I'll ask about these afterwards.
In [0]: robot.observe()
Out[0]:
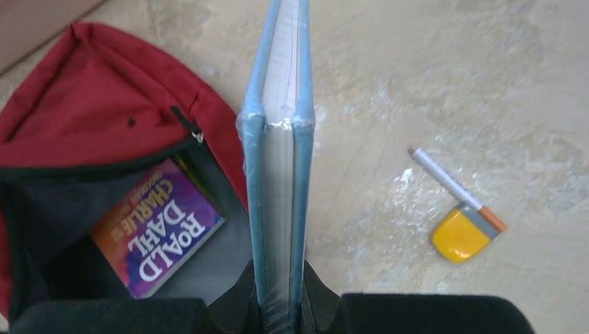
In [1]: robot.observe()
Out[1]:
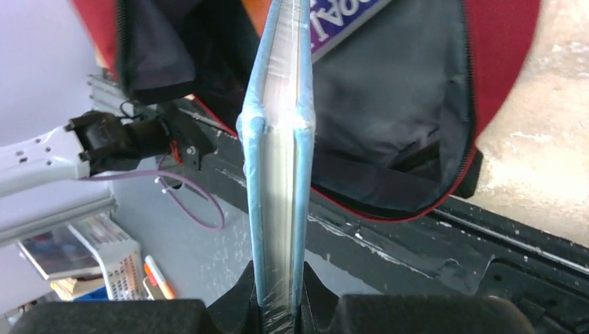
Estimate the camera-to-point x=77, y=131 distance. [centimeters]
46.0
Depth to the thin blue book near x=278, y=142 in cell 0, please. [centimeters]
6.4
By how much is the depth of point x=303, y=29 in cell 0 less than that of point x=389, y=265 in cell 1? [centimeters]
27.8
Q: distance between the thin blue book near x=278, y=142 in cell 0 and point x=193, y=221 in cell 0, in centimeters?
33.1
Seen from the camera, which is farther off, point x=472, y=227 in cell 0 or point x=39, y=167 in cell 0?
point x=472, y=227 in cell 0
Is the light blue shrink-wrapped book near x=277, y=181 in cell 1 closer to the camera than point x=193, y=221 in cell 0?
yep
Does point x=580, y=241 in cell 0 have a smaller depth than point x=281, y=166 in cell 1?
nope
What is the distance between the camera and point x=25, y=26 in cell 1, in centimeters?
60.5
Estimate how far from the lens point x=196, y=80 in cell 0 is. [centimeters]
36.3
